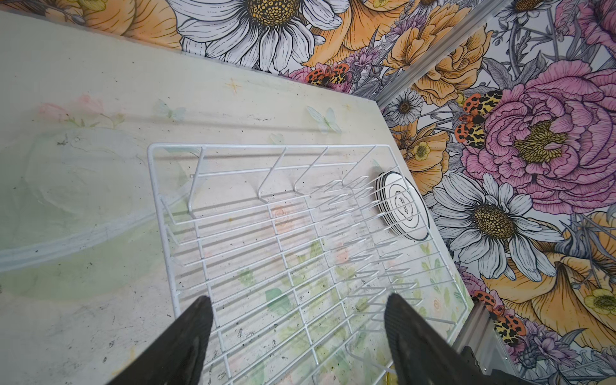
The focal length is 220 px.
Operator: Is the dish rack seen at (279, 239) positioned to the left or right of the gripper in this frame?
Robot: Left
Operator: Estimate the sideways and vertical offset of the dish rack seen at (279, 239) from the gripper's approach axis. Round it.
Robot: 3 cm left / 14 cm down
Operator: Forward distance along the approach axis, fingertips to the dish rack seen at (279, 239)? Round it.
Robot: Around 21 cm
